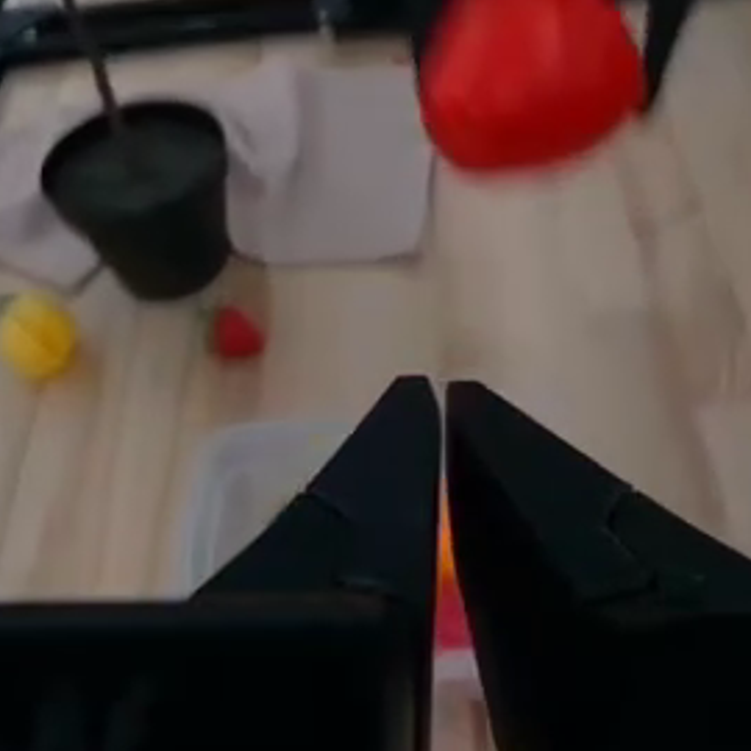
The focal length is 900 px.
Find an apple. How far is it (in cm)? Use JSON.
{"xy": [529, 59], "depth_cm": 23.1}
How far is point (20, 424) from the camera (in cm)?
56.3
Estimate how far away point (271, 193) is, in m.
0.659
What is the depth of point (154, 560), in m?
0.488
